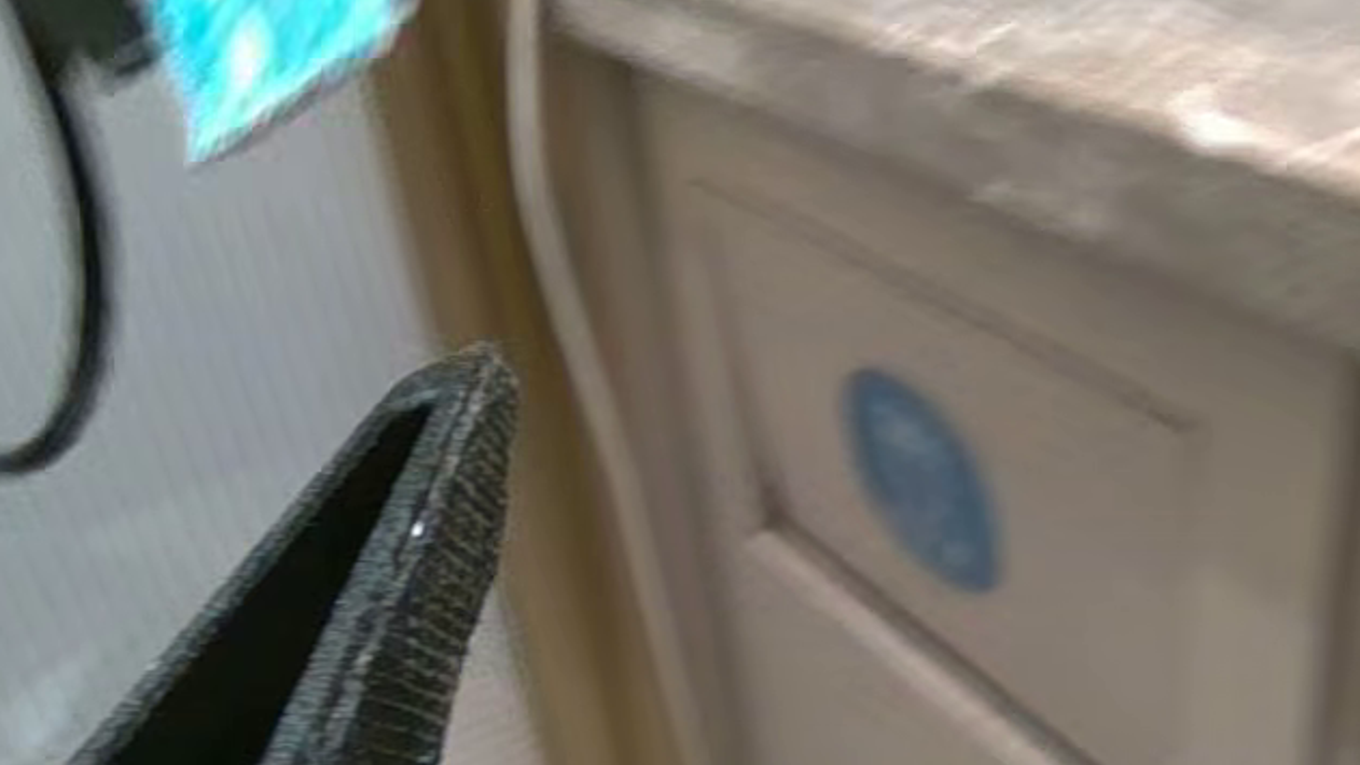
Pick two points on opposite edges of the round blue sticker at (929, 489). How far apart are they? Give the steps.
True span ≈ 10.8 cm
Endpoints: (853, 372), (992, 585)
Apparent span = √((992 - 853)² + (585 - 372)²) = 254 px
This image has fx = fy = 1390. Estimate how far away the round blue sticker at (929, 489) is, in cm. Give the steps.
Depth = focal length × true span / apparent span = 1390 × 10.8 / 254 = 59.1 cm
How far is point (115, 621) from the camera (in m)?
0.72
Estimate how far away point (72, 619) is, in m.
0.70
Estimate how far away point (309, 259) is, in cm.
70.8
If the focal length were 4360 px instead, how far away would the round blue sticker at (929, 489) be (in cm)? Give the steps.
Depth = focal length × true span / apparent span = 4360 × 10.8 / 254 = 185.4 cm
